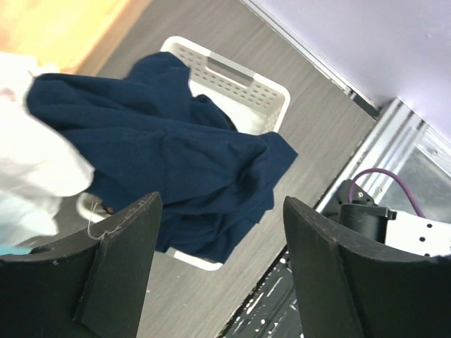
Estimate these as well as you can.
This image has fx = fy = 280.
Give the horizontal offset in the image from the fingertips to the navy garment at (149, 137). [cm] 7.3 cm to the left
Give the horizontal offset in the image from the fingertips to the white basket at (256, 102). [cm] 5.4 cm to the right
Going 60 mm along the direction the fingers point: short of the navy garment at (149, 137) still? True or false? true
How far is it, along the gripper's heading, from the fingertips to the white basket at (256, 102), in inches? 12.5 in
